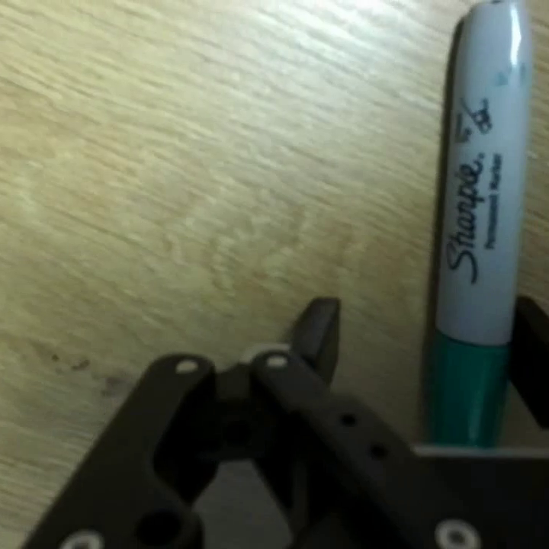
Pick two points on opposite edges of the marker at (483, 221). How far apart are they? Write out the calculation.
True size ≈ 2.0 cm
Opposite edges: (443, 219), (520, 224)
Size in pixels = √((520 - 443)² + (224 - 219)²) = 77 px
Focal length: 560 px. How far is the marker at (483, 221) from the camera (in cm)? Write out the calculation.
Depth = focal length · true size / size in pixels = 560 · 2.0 / 77 = 14.5 cm
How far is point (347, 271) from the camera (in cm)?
16.7
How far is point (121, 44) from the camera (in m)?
0.148
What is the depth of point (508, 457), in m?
0.097
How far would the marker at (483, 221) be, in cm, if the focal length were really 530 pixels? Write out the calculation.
Depth = focal length · true size / size in pixels = 530 · 2.0 / 77 = 13.8 cm
